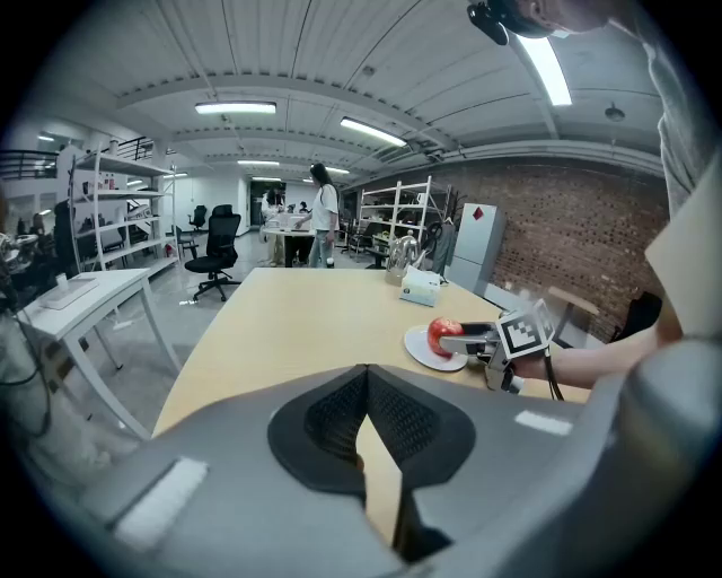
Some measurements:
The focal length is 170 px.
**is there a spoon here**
no

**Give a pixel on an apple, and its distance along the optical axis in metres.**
(442, 333), 0.32 m

